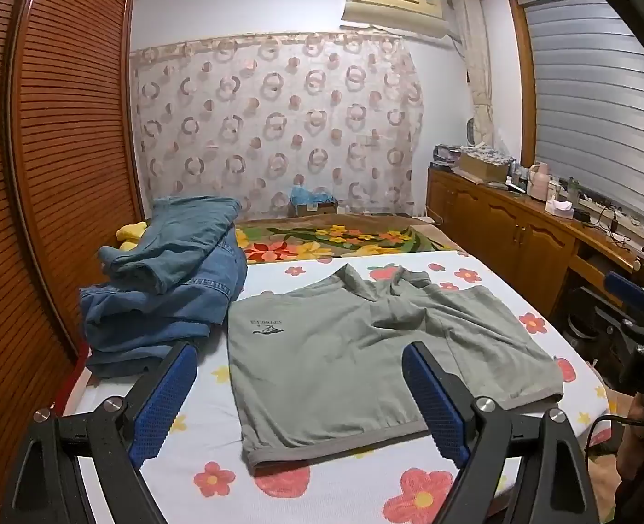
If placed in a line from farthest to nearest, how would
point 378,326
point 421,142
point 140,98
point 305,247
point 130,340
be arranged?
point 421,142 > point 140,98 > point 305,247 > point 378,326 > point 130,340

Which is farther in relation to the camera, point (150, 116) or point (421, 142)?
point (421, 142)

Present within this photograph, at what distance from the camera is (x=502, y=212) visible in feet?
4.801

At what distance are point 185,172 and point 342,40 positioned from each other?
1.605 meters

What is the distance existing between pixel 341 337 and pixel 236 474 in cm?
20.5

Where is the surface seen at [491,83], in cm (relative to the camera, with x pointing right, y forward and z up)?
(139.8, 166.1, 143.5)

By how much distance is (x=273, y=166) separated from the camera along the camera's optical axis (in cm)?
206.0

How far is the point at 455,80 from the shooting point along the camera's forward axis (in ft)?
6.311

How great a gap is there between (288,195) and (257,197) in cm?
24.7

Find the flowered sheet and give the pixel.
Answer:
[421, 506]

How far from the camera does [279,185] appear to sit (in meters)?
2.129

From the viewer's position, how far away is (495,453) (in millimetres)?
48

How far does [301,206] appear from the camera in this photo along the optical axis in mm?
2039

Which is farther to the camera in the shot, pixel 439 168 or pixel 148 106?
pixel 439 168

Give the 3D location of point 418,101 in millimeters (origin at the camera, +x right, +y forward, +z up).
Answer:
(810, 1977, 1303)

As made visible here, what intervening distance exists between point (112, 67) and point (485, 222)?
219.0 centimetres

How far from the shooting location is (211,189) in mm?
2045

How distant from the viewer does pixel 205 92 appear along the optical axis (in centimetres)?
171.9
